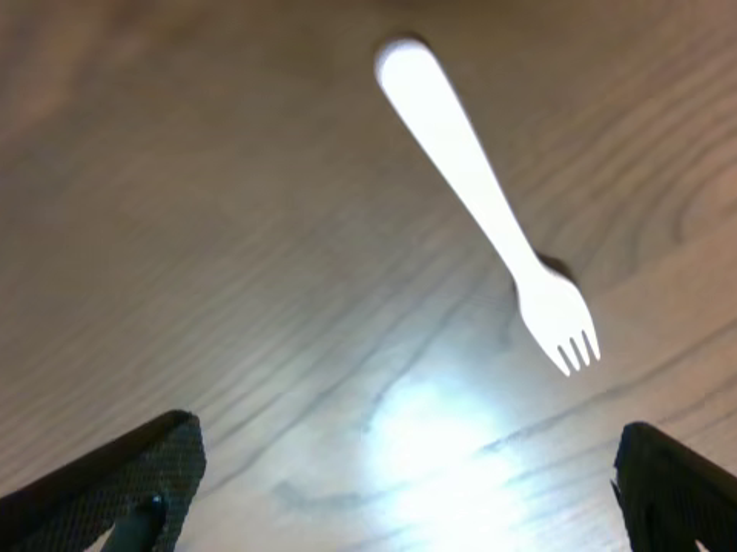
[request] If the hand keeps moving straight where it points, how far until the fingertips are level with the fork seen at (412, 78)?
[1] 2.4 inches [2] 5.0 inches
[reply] 2
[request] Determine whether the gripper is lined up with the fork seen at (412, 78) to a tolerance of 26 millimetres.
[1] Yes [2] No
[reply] 2
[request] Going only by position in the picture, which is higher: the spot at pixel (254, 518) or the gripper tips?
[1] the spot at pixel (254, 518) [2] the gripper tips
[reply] 2
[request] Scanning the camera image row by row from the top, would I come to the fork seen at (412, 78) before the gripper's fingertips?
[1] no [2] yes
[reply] 2
